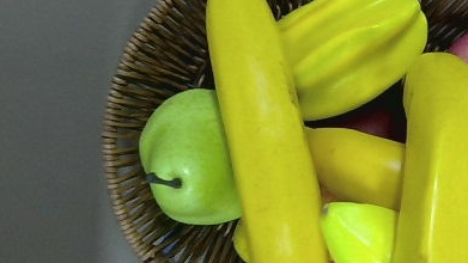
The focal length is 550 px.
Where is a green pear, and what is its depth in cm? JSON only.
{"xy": [187, 157], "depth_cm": 26.0}
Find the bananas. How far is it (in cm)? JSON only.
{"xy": [262, 161], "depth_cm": 24.9}
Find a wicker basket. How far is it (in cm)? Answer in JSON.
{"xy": [139, 114], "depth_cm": 32.2}
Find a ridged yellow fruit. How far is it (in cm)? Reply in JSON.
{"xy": [353, 41], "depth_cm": 28.1}
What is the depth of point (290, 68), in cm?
28.8
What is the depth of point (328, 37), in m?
0.286
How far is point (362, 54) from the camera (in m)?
0.287
